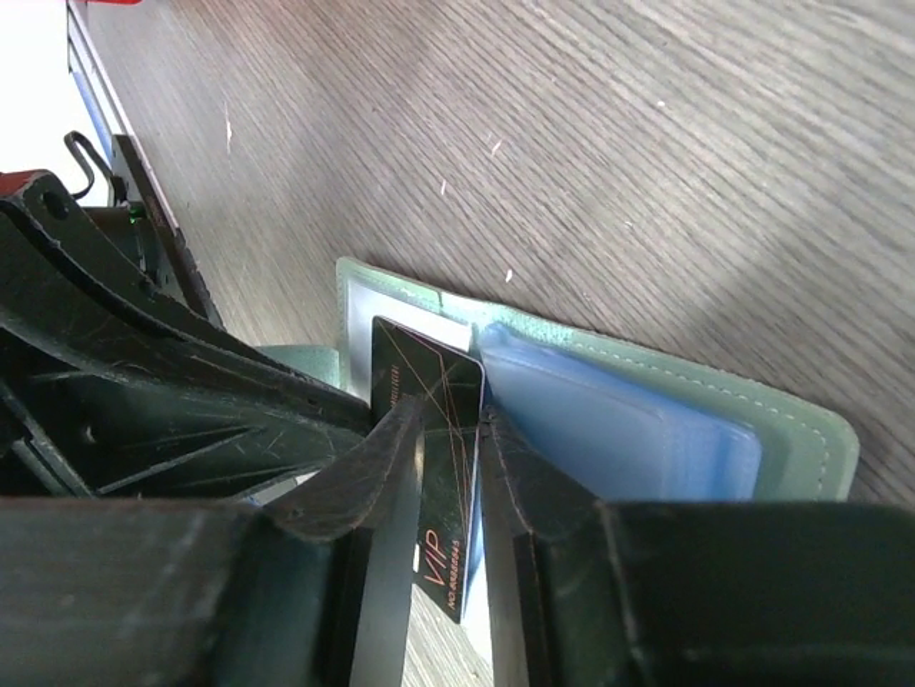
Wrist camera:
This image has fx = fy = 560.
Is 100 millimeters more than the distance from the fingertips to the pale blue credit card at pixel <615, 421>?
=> Yep.
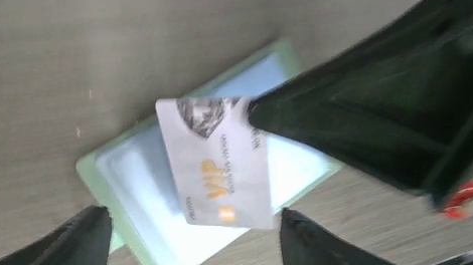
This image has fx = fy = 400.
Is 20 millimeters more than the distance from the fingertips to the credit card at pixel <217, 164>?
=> Nope.
